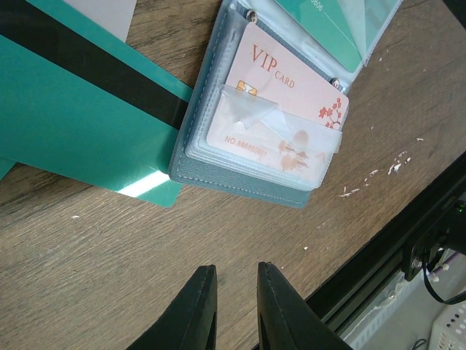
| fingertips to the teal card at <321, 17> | 132 mm |
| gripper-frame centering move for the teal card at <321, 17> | right 42 mm and up 84 mm |
